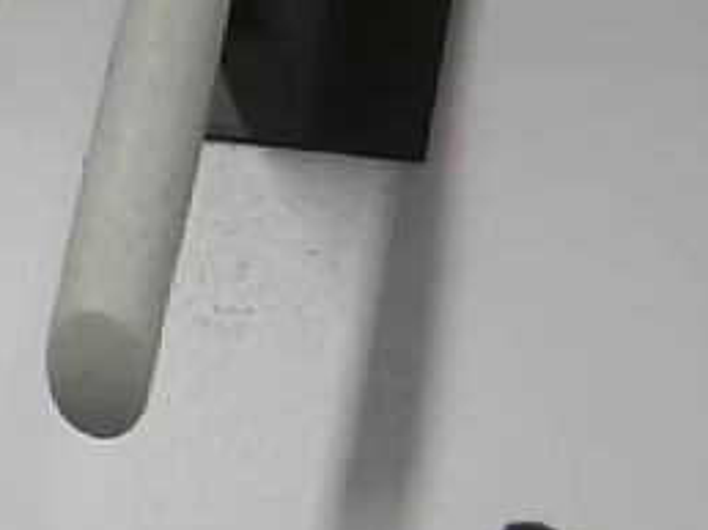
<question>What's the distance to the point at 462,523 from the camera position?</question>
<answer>353mm</answer>
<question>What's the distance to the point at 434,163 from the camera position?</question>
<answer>377mm</answer>
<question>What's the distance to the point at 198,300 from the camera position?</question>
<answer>372mm</answer>
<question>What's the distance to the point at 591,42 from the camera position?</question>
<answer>382mm</answer>
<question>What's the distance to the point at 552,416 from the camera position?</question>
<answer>358mm</answer>
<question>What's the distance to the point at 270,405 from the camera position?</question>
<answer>363mm</answer>
